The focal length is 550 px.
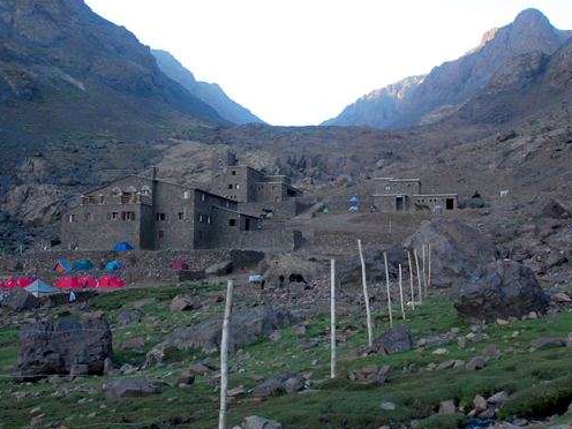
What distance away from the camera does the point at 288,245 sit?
52781 mm

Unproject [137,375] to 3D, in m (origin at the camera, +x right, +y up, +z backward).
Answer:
(-5.91, -6.43, -22.67)

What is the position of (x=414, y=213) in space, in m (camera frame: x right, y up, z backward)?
(15.02, 0.08, -63.64)

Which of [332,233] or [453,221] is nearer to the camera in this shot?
[453,221]

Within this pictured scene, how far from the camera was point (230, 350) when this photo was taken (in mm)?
25466

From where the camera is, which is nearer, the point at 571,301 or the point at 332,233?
the point at 571,301

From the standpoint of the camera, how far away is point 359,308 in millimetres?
30577

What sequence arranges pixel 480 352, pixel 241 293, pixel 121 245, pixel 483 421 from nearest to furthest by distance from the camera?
pixel 483 421 → pixel 480 352 → pixel 241 293 → pixel 121 245

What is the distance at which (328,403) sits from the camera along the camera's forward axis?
48.4 feet

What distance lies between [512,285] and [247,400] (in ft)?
41.0

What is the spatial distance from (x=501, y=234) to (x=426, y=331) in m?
24.0

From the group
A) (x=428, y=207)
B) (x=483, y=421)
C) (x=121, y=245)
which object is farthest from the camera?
(x=428, y=207)

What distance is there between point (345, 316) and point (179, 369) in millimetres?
9720

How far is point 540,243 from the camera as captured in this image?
38117mm

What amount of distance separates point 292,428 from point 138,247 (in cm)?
4438

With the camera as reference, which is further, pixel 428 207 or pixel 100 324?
pixel 428 207

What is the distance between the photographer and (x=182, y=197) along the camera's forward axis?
56.2 m

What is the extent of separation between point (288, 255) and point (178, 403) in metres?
27.1

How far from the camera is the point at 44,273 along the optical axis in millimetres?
49904

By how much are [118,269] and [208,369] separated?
28.4 meters

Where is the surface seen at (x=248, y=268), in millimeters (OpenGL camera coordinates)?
(-3267, -4715, -49139)

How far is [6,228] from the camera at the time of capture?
77.5 metres

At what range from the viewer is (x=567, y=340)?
17388mm
